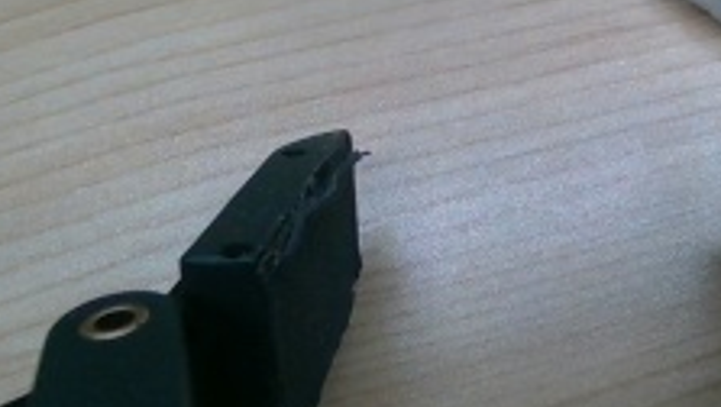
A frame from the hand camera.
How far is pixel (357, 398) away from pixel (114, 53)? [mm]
79 mm

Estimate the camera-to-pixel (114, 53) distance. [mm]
138 mm

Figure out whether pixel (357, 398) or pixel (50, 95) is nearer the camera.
pixel (357, 398)

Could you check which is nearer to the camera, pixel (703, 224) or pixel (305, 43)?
pixel (703, 224)

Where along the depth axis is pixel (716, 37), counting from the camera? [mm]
119 mm

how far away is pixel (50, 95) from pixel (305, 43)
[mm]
46 mm

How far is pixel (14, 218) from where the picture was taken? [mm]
125 mm

